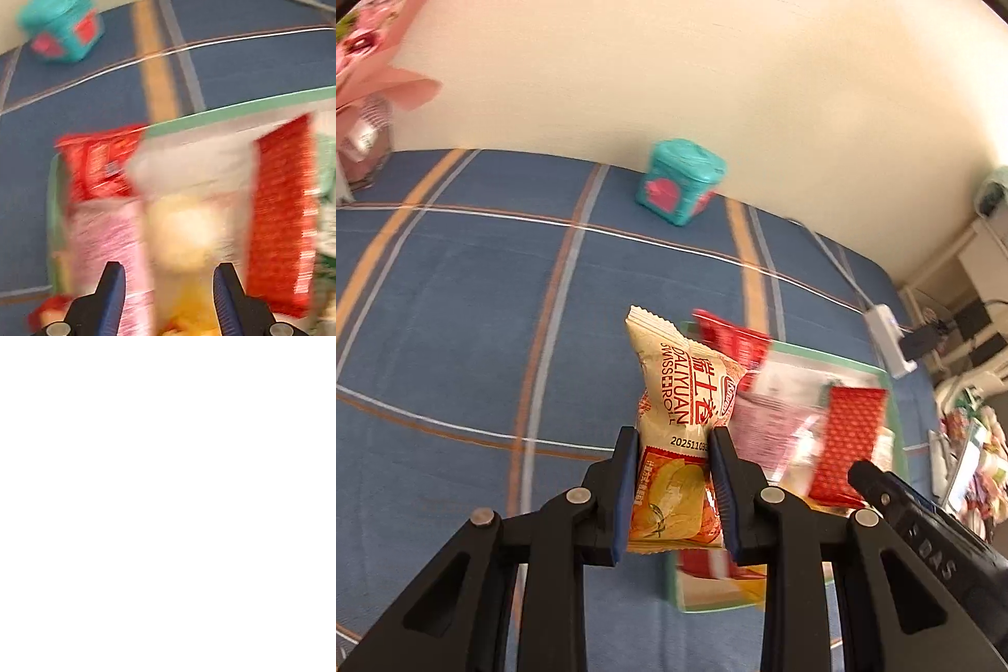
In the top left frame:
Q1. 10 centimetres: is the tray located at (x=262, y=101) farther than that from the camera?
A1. yes

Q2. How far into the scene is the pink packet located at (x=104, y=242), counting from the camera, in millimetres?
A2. It's roughly 166 millimetres from the lens.

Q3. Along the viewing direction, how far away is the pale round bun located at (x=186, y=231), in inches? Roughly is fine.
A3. It's roughly 8 inches from the lens.

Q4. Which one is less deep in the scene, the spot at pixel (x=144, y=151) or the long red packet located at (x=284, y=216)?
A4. The nearer one is the long red packet located at (x=284, y=216).

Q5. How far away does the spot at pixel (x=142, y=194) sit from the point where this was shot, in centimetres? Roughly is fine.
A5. Roughly 24 centimetres from the viewpoint.

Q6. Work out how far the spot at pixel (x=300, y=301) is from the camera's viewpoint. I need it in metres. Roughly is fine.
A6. Maybe 0.15 metres.

